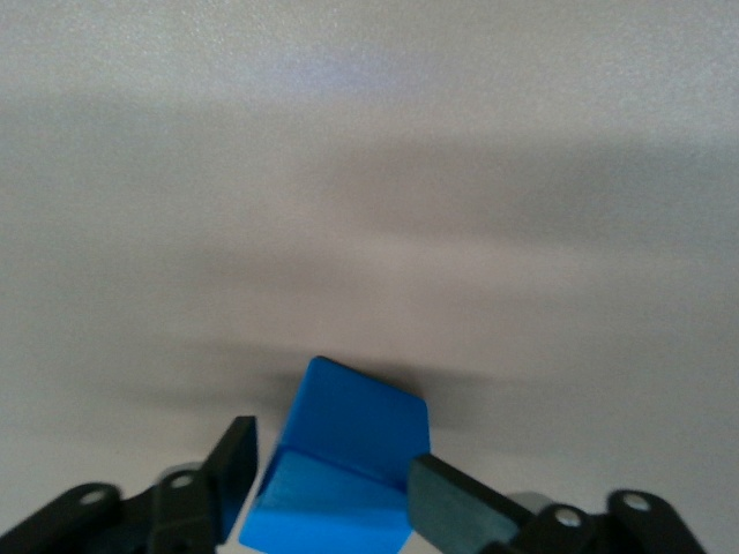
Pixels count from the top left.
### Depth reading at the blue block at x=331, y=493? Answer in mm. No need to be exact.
125

